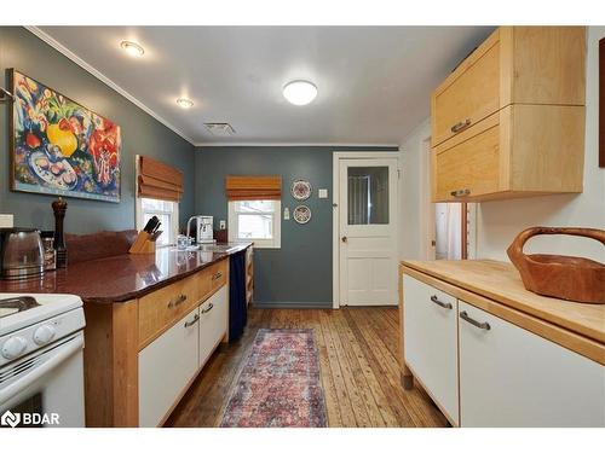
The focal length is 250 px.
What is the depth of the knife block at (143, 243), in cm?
207.8
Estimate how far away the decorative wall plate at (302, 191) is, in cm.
344.3
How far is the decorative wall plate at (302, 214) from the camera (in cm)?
344.7
